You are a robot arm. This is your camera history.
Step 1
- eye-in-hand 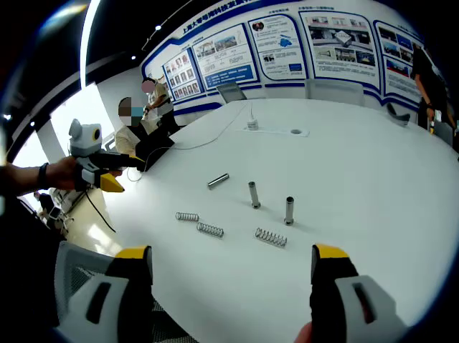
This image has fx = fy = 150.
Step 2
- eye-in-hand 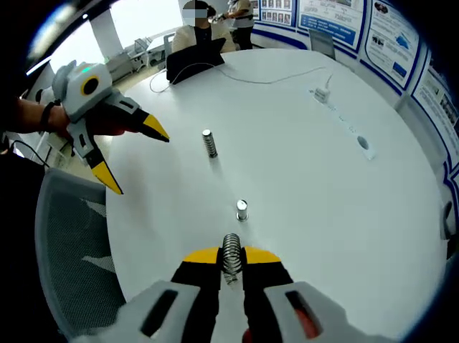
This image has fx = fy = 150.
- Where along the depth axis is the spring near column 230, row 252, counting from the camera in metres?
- 0.109 meters
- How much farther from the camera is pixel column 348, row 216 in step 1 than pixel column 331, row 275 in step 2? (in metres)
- 0.046 meters
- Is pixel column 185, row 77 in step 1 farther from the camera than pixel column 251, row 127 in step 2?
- yes
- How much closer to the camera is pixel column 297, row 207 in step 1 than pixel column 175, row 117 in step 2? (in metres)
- 0.071 meters
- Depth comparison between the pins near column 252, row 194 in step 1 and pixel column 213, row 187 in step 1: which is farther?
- pixel column 213, row 187 in step 1
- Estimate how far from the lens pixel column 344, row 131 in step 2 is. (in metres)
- 0.275 meters
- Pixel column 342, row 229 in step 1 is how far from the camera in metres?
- 0.188 meters
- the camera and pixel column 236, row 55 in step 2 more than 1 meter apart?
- no
